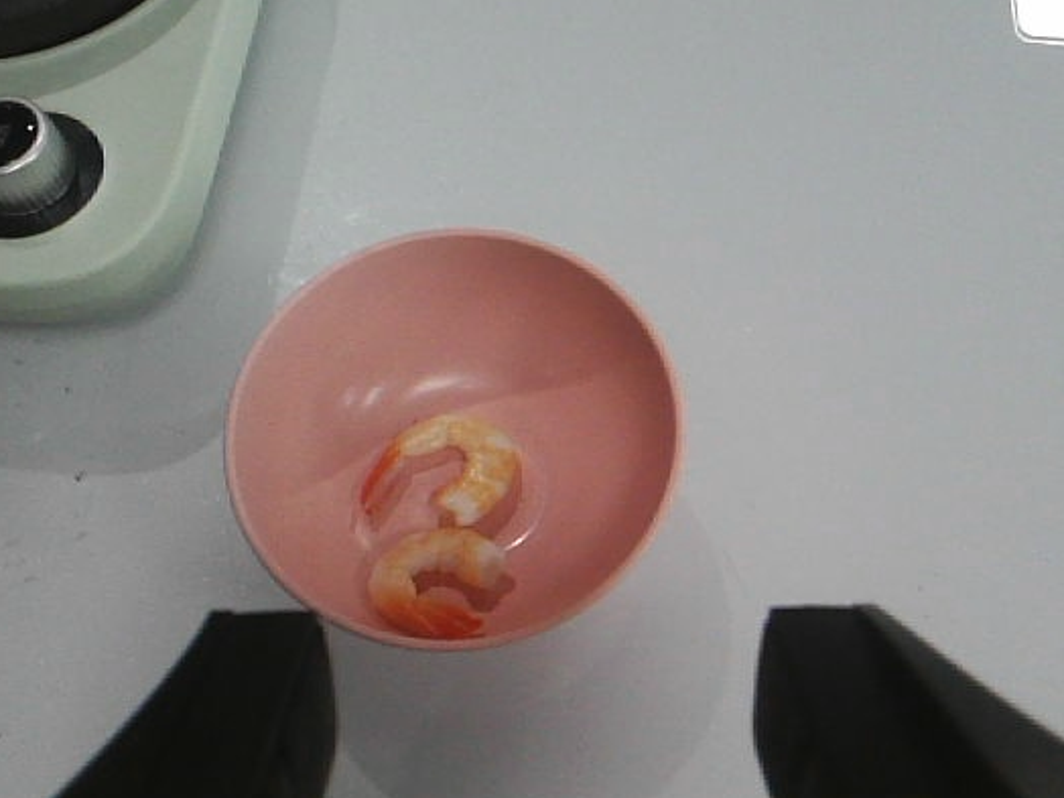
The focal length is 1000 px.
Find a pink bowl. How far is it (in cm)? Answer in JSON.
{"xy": [480, 323], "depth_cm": 34.3}
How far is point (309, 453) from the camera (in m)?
0.33
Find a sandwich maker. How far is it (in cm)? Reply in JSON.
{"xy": [61, 82], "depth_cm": 35.4}
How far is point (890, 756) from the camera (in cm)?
9.0
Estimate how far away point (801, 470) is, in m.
0.35
